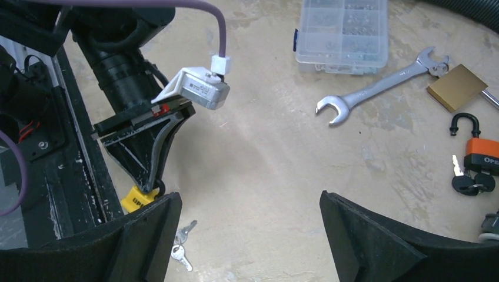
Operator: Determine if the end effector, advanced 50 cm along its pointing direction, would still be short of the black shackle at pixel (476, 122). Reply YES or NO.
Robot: NO
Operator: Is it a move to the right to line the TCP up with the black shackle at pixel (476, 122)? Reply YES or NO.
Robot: YES
